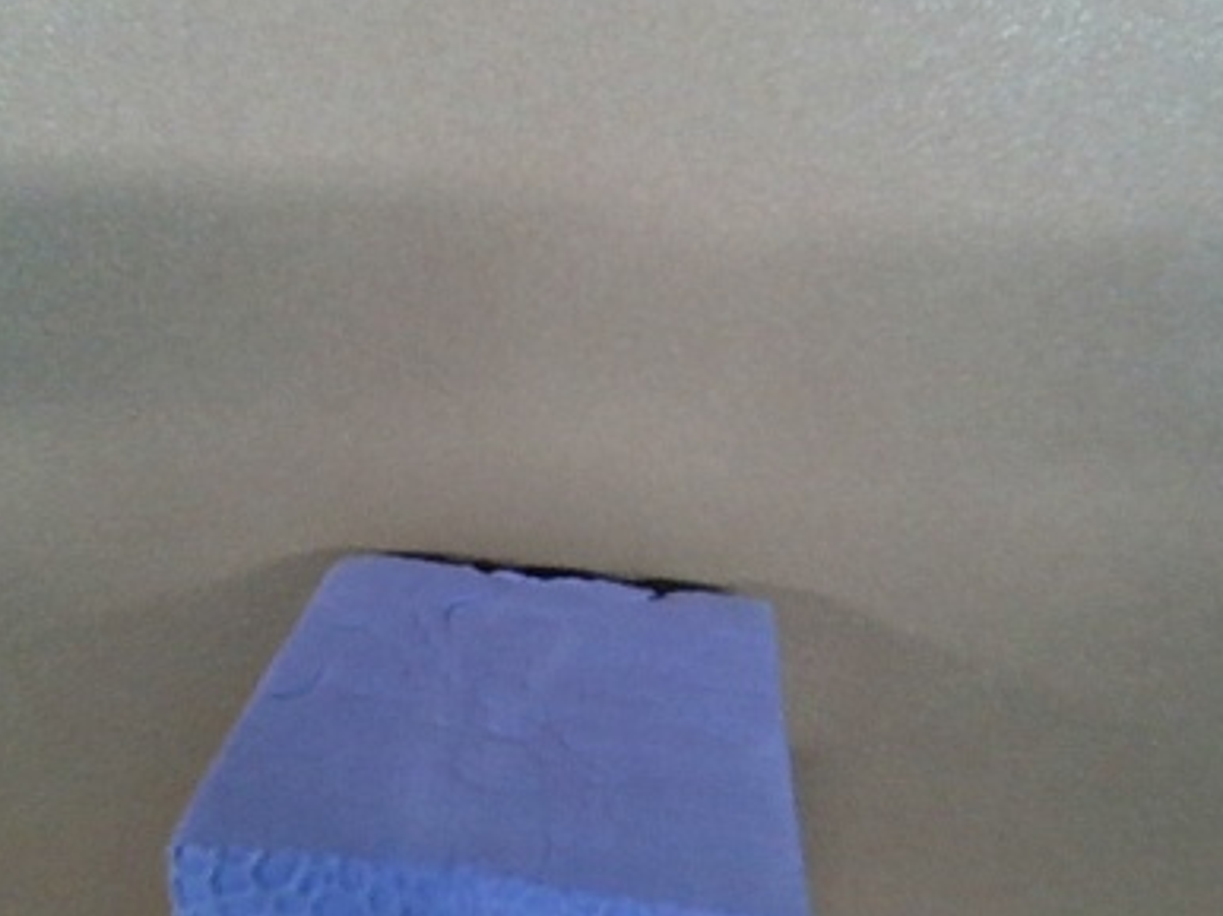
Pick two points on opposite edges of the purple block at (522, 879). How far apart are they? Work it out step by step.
Actual size ≈ 6.0 cm
Edges: (172, 879), (803, 879)
Size in the image = 803 − 172 = 631 px
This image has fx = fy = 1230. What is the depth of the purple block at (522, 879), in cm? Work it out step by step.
Depth = focal length × actual size / size in the image = 1230 × 6.0 / 631 = 11.7 cm
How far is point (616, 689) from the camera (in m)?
0.14
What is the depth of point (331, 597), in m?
0.15
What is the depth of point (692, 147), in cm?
15.5
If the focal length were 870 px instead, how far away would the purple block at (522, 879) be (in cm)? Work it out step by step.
Depth = focal length × actual size / size in the image = 870 × 6.0 / 631 = 8.3 cm
